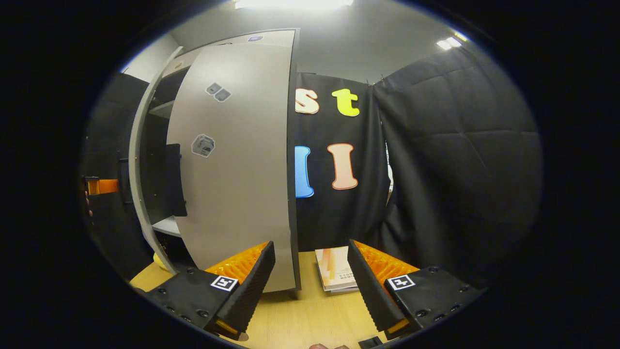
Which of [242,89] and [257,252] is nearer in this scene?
[257,252]

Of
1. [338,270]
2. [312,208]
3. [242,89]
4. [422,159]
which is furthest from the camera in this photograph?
[312,208]

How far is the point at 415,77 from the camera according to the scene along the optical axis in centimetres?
55.5

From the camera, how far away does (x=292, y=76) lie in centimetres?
28.3

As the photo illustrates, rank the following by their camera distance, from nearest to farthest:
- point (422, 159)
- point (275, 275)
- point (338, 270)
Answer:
point (275, 275) → point (338, 270) → point (422, 159)

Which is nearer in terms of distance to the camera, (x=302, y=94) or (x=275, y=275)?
(x=275, y=275)

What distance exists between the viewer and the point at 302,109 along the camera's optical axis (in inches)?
34.68

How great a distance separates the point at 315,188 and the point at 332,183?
0.11 metres

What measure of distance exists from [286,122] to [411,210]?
2.815 feet

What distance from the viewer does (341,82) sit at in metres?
0.97

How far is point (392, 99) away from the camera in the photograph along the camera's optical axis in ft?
2.68

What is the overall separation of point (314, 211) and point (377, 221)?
492 millimetres

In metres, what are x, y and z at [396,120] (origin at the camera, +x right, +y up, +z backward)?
(0.544, 0.415, -0.822)

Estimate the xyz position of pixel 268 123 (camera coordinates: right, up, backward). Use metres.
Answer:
(-0.086, 0.124, -0.286)

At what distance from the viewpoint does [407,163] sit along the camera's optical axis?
803 millimetres

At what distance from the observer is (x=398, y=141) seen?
0.86 metres

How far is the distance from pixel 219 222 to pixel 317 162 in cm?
70.2

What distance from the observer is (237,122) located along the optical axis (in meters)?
0.26

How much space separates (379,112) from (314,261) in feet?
3.88

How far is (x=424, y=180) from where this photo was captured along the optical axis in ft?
2.21

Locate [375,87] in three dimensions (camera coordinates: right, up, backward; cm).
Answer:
(51.1, 82.8, -96.5)

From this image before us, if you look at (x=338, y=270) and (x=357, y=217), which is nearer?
(x=338, y=270)

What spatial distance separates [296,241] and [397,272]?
0.29 m
